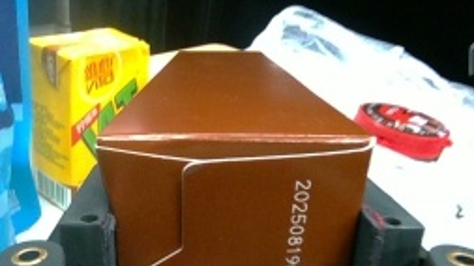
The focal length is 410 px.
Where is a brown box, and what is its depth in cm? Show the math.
Position in the image: (235, 160)
Edge pixels: (117, 220), (355, 220)
Span in the image = 355 - 117 = 238 px
Actual span ≈ 4.4 cm
Distance from the camera = focal length * actual span / span in the image = 410 * 4.4 / 238 = 7.6 cm
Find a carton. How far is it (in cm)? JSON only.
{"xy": [88, 66], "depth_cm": 22.8}
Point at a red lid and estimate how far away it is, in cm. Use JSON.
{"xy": [405, 130], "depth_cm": 27.5}
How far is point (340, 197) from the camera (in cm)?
7.3
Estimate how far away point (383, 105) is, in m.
0.31
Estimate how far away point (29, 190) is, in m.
0.23
